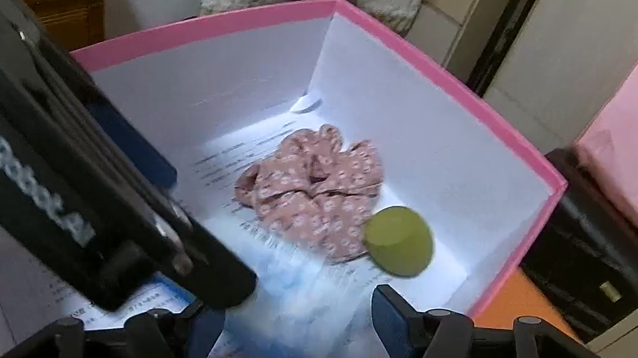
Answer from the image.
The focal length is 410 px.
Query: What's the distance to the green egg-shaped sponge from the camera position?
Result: Estimated at 9.7 in.
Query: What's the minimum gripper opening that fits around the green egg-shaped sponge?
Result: Somewhere near 1.6 in.
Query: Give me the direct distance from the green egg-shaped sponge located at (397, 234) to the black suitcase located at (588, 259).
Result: It's about 23.2 in.
